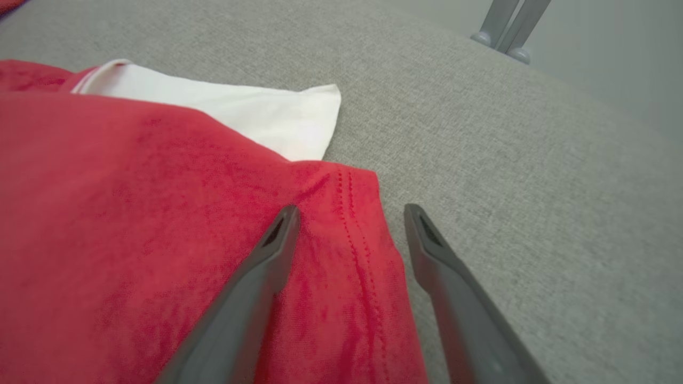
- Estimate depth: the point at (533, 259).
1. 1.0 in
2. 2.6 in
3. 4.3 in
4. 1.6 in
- 3
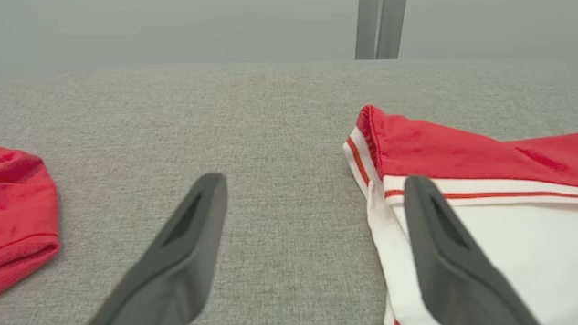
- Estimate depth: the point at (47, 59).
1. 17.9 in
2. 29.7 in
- 2
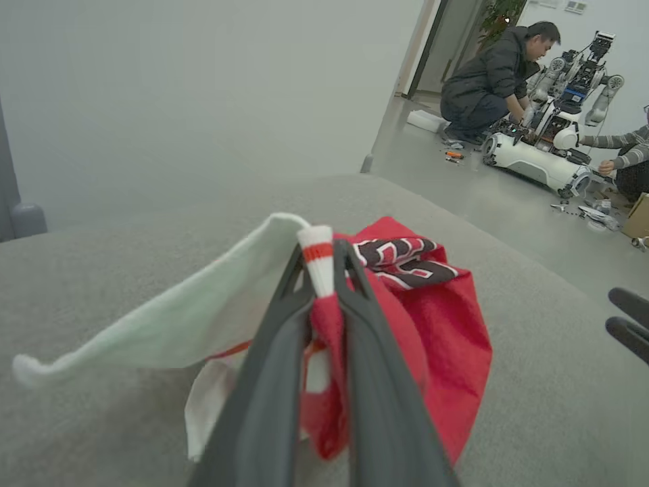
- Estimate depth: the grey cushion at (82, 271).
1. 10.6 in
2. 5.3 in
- 1
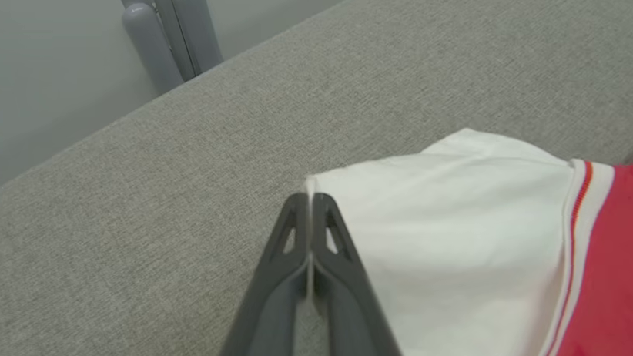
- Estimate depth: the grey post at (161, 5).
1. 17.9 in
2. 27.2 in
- 1
